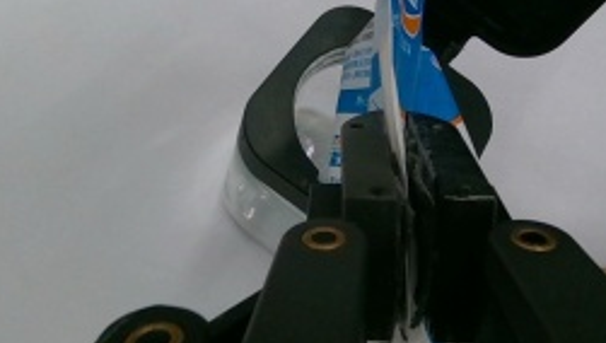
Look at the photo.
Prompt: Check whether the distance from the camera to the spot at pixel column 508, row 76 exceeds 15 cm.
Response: Yes

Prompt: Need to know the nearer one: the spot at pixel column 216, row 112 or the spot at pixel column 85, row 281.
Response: The spot at pixel column 85, row 281 is the nearer one.

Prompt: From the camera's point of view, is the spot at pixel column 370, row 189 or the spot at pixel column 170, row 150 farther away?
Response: The spot at pixel column 170, row 150, it's more distant.

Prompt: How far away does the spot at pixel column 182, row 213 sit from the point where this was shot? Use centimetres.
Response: 23.1 cm.

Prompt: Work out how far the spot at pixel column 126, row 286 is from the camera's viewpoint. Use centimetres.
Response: Around 21.6 cm.

